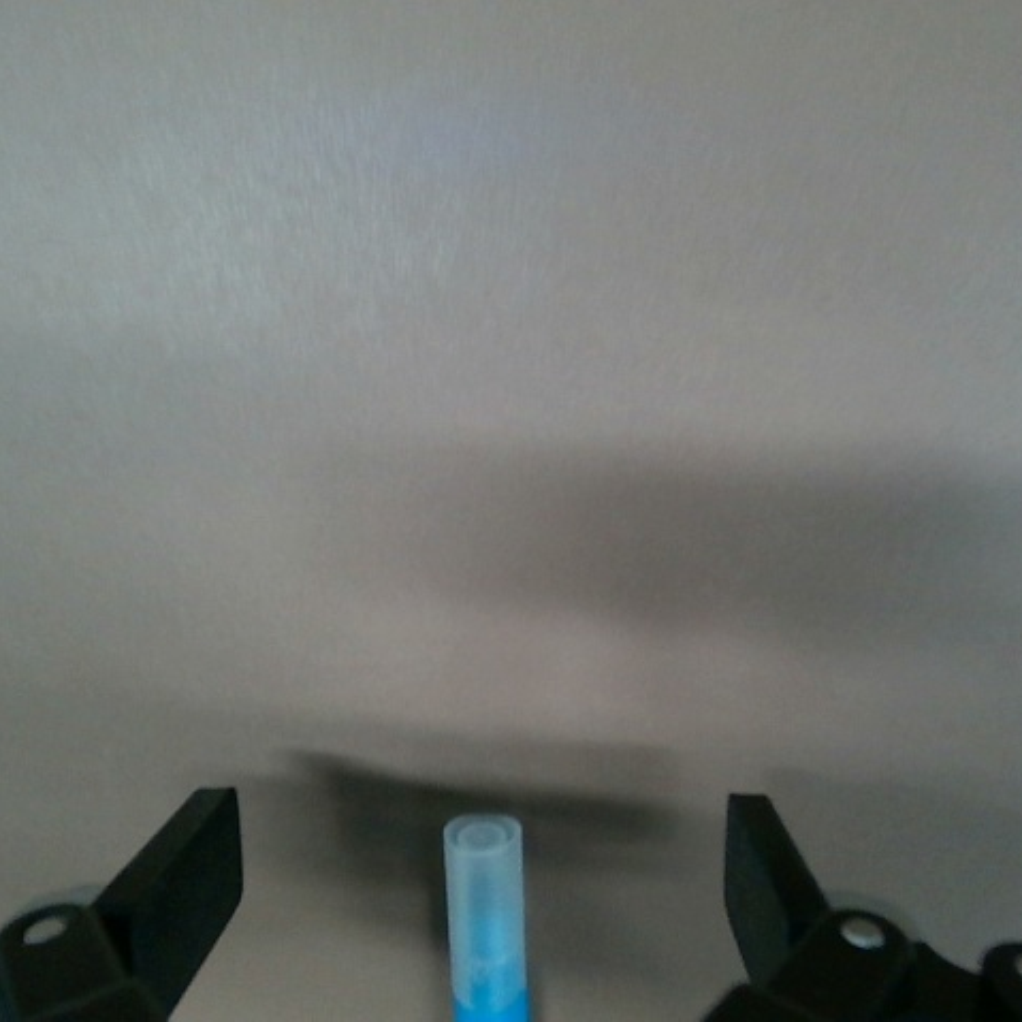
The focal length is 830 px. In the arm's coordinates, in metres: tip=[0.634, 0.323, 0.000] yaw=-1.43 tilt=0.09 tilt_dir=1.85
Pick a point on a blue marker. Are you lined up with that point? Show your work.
Blue marker: pixel (483, 845)
Going straight down, the gripper lands at: (493, 812)
Error right in the image ≈ -0.002 m
Error up in the image ≈ -0.005 m
Image right, in the arm's axes = (cos(yaw), sin(yaw)) = (cos(-1.43), sin(-1.43)) = (0.140, -0.990)
Image up, in the arm's axes = (-sin(yaw), cos(yaw)) = (0.990, 0.140)
Move = error right × image right + error up × image up = -0.002 × (0.140, -0.990) + (-0.005) × (0.990, 0.140) = (-0.005, 0.001) m
New position = tip + move = (0.634, 0.323) + (-0.005, 0.001) = (0.629, 0.324) m
Distance to move = √((-0.005)² + 0.001²) = 0.005 m
Lined up (within 0.02 m)? 0.005 < 0.02, so yes
